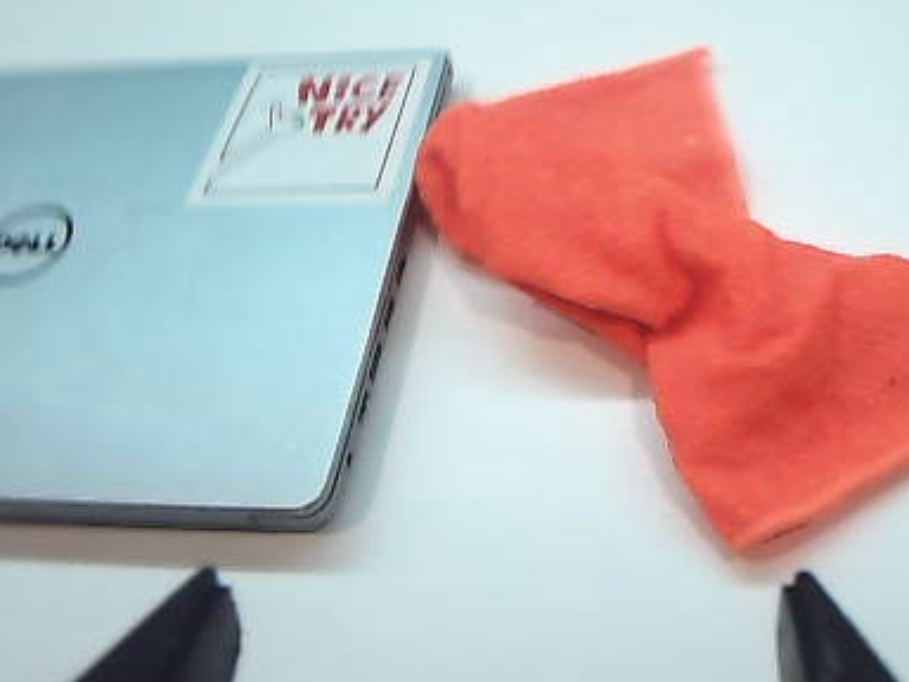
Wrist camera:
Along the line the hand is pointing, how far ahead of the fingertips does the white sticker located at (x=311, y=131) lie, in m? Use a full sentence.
The gripper's remaining advance to be level with the white sticker located at (x=311, y=131) is 0.353 meters.
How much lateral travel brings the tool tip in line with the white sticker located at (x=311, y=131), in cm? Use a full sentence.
To line the gripper up with the white sticker located at (x=311, y=131), it needs to move 13.1 centimeters to the left.
